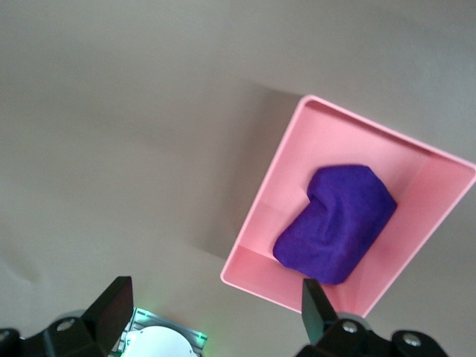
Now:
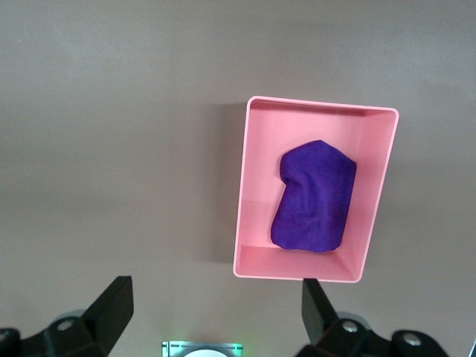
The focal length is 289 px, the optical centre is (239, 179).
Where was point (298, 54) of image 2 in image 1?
[381, 58]
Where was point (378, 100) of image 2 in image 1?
[454, 142]
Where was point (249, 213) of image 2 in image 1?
[259, 216]
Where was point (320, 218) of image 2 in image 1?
[334, 249]
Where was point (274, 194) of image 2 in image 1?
[293, 206]
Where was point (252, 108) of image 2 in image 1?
[305, 106]
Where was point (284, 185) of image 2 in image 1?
[308, 201]
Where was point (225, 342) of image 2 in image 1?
[191, 328]
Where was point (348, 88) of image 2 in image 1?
[424, 118]
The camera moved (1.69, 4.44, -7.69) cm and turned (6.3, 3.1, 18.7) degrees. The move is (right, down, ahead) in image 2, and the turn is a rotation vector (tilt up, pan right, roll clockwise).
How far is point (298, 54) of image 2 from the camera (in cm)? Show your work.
Match in image 1: (381, 58)
Lens distortion: small
Corrected for the turn = (381, 58) rotated by (-6.3, -3.1, -18.7) degrees = (319, 62)
Shift in x = 319 − 298 = 21 px
Pixels from centre = 319 − 239 = 80 px
Depth = (focal length × move right − pixels from centre × move ahead) ÷ shift = (289 × 1.69 − 80 × (-7.69)) ÷ 21 = (488.41 − (-615.2)) ÷ 21 = 1103.61 ÷ 21 = 52.6 cm
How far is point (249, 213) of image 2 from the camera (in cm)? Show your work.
Match in image 1: (259, 216)
Lens distortion: small
Corrected for the turn = (259, 216) rotated by (-6.3, -3.1, -18.7) degrees = (260, 242)
Shift in y = 242 − 213 = 29 px
Pixels from centre = 242 − 179 = 63 px
Depth = (focal length × move down − pixels from centre × move ahead) ÷ shift = (289 × 4.44 − 63 × (-7.69)) ÷ 29 = (1283.16 − (-484.47)) ÷ 29 = 1767.63 ÷ 29 = 61.0 cm
